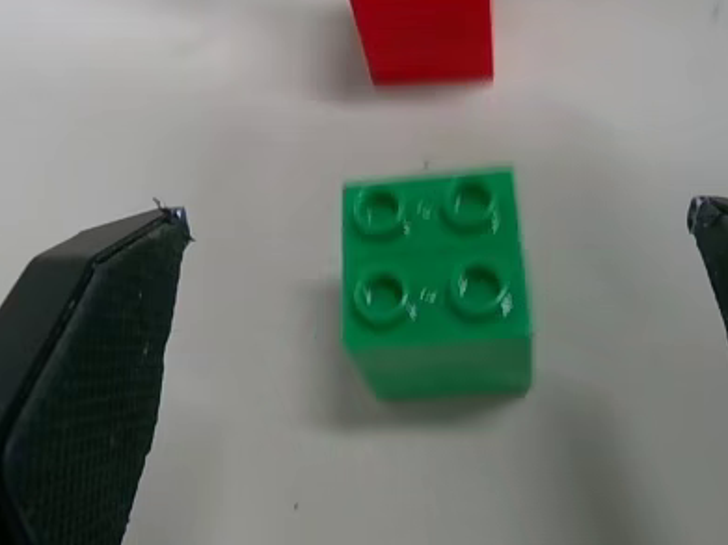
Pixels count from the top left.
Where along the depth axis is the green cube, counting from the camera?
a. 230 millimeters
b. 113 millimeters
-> b
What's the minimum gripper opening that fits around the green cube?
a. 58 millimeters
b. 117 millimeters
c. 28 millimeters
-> c
